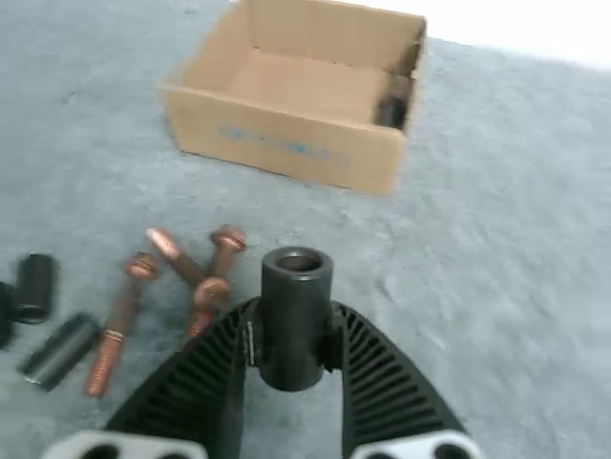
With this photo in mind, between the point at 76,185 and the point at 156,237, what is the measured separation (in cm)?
8.2

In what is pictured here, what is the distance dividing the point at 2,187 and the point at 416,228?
0.27m

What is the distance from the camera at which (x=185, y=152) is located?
310mm

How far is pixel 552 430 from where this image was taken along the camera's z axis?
195 millimetres

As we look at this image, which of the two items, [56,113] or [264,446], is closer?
[264,446]

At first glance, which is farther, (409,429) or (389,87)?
(389,87)

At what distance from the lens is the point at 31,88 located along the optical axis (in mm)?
355

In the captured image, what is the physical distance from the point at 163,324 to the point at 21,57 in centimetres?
31.7

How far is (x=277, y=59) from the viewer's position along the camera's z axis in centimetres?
39.0

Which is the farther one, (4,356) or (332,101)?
(332,101)

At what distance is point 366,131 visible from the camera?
251 millimetres

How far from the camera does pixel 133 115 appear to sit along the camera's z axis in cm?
33.6

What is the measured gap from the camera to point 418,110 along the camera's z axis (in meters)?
0.35

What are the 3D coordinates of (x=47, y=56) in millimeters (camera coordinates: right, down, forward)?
(-241, -155, 385)

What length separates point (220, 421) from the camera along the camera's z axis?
8.2 centimetres

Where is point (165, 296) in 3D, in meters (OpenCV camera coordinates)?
(-0.082, 0.036, 0.235)

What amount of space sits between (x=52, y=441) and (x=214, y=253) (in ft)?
0.38
